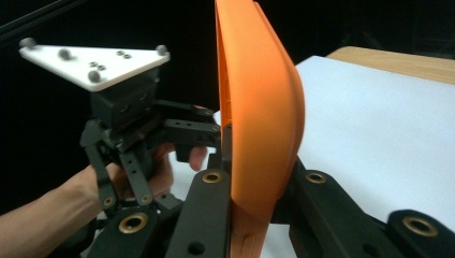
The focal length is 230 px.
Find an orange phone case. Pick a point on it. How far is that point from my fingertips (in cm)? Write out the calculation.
Where the fingertips would meet: at (245, 142), depth ≈ 11.2 cm
Orange phone case: at (261, 92), depth ≈ 5.5 cm
Forward = object depth - fingertip depth = 5.5 - 11.2 = -5.7 cm
Right of the fingertips ≈ -0.1 cm
Down from the fingertips ≈ -1.5 cm
Straight-line distance = √(forward² + right² + down²) = √((-5.7)² + (-0.1)² + (-1.5)²) = 5.9 cm
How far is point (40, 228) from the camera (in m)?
0.236
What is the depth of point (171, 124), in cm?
20.5
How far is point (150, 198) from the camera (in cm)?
14.7
